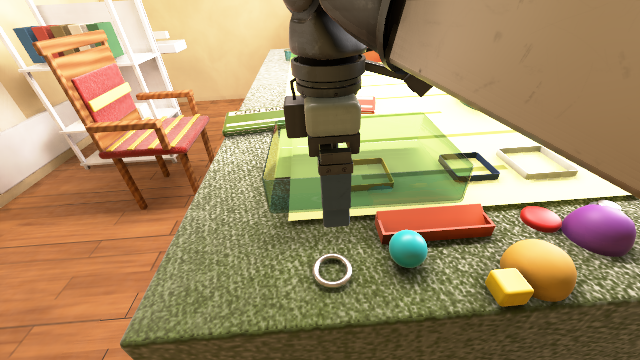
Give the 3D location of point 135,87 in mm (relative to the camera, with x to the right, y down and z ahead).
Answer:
(-1628, -816, 2364)

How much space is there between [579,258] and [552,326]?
0.14 meters

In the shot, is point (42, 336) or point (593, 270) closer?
point (593, 270)

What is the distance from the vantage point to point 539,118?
4.56 inches

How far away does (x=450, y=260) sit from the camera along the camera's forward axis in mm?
491

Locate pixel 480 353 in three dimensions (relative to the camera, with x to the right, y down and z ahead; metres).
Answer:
(0.294, 0.318, 0.491)

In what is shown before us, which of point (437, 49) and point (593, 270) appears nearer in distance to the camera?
point (437, 49)

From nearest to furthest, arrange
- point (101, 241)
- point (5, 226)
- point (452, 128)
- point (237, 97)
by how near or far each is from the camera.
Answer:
1. point (452, 128)
2. point (101, 241)
3. point (5, 226)
4. point (237, 97)

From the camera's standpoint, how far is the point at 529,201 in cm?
59.4

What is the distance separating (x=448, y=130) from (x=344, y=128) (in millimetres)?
786

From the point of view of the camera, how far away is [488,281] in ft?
1.43

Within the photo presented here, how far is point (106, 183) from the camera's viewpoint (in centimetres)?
216.6

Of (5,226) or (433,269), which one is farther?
(5,226)

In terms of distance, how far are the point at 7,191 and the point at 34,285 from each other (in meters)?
1.14

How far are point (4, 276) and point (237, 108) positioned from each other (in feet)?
8.40

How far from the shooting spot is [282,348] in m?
0.43

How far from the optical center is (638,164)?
0.321 ft

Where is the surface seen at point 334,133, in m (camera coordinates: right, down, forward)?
(0.013, -0.042, 0.242)

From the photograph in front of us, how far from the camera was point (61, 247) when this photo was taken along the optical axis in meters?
1.62

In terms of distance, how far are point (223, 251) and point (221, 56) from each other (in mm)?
3583

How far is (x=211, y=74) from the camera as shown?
11.768 ft

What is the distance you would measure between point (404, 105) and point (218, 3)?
3.10 meters

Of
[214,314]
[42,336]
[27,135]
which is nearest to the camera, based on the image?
[214,314]
